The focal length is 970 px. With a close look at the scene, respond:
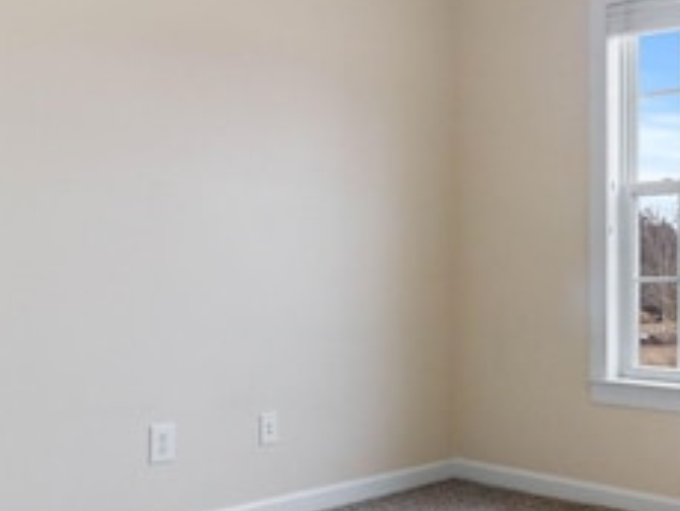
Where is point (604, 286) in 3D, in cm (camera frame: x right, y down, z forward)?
(103, 11, 374)

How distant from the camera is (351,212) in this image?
13.3ft

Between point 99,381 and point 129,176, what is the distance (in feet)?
2.21

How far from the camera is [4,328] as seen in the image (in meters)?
3.18

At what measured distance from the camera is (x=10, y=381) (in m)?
3.18

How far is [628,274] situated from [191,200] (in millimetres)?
1649

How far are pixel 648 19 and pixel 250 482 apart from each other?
229cm

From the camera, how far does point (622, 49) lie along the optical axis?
3820mm

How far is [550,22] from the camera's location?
13.2ft

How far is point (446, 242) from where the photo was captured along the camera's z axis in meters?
4.40

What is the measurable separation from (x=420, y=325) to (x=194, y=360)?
43.1 inches

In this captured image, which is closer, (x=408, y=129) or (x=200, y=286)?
(x=200, y=286)

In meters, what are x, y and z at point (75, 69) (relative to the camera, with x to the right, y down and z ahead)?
(-0.77, -0.54, 3.36)

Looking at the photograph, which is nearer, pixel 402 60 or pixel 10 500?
pixel 10 500

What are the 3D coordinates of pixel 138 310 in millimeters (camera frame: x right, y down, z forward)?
(-643, 198, 3463)

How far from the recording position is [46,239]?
3.27m

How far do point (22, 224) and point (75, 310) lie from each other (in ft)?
0.98

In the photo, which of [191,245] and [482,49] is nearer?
[191,245]

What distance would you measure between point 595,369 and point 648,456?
0.41 m

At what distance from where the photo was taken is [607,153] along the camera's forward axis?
3.77 metres

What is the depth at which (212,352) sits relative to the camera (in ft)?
11.9
